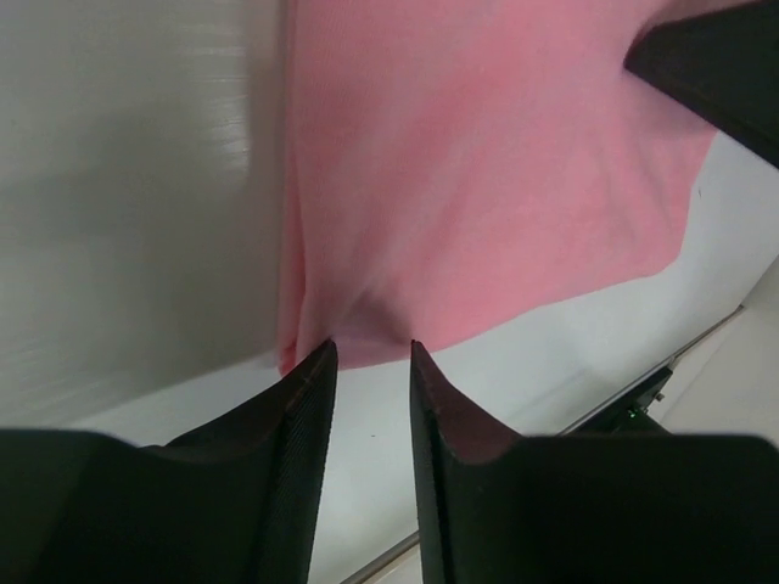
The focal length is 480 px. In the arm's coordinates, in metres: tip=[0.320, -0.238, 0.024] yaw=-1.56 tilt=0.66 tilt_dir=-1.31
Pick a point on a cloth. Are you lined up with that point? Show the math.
Cloth: pixel (485, 173)
Going straight down, the gripper lands at: (354, 333)
Gap right in the image ≈ 0.049 m
Gap up in the image ≈ 0.042 m
Image right, in the arm's axes = (cos(yaw), sin(yaw)) = (cos(-1.56), sin(-1.56)) = (0.011, -1.000)
Image up, in the arm's axes = (-sin(yaw), cos(yaw)) = (1.000, 0.011)
Move = gap right × image right + gap up × image up = 0.049 × (0.011, -1.000) + 0.042 × (1.000, 0.011) = (0.043, -0.049) m
Goal = tip + move = (0.320, -0.238) + (0.043, -0.049) = (0.363, -0.287) m
Length of the move = √(0.043² + (-0.049)²) = 0.065 m
Lined up (within 0.02 m)? 0.065 ≥ 0.02, so no
